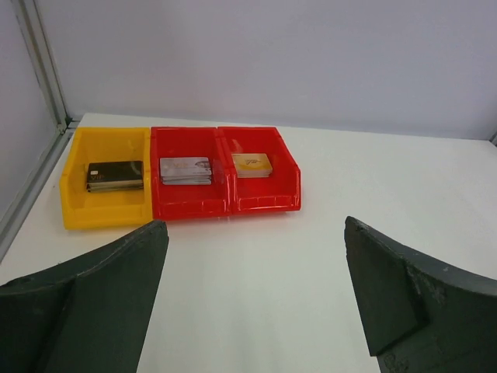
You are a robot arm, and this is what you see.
After going 10 cm forward, am I still short of the yellow bin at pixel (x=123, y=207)? Yes
L/R offset to the yellow bin from the tips? (in centimetres) Left 19.5 cm
